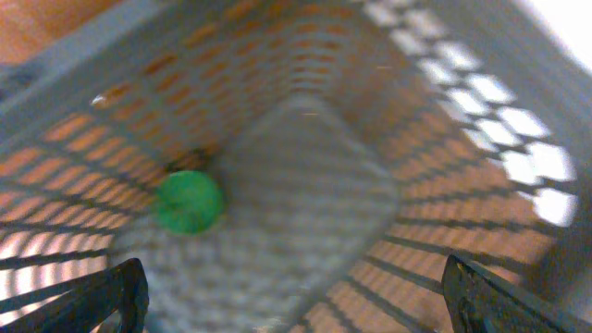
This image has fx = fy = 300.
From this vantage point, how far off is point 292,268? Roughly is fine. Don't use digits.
thirty-nine centimetres
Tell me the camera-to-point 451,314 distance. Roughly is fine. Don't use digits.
nine centimetres
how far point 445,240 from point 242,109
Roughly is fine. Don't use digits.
twenty-six centimetres
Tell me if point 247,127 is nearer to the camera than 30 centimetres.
no
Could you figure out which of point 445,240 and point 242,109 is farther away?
point 242,109
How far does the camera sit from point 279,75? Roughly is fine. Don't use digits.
thirty-five centimetres
